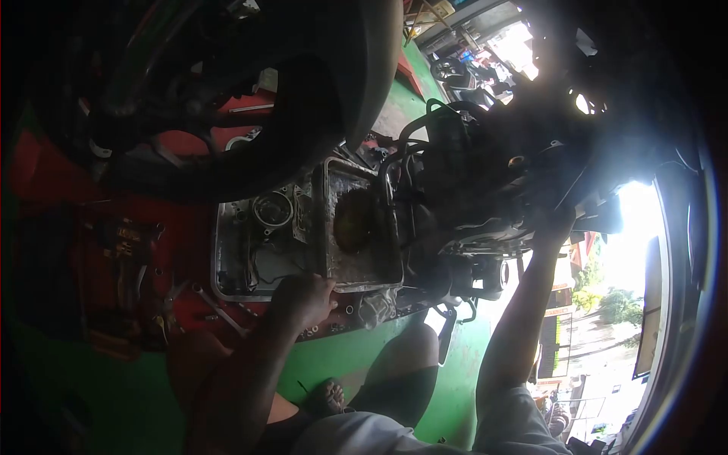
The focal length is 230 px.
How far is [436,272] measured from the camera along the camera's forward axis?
84.3 cm

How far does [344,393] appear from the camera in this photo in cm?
70.3

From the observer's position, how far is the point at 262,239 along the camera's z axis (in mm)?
511

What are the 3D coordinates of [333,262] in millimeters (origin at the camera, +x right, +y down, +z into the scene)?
(-52, 87, 633)

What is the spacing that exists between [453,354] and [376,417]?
3.819 feet

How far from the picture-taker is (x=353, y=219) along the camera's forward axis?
2.405ft

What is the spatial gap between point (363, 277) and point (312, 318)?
0.39 metres

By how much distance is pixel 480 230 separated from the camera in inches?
14.93

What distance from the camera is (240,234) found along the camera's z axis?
18.48 inches

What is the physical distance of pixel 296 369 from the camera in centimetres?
60.7

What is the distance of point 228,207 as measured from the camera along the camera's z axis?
483mm

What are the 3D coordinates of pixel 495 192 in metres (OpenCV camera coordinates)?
(0.247, -0.067, 0.343)

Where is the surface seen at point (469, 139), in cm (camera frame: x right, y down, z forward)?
(23.0, -17.9, 39.1)

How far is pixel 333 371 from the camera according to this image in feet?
2.34
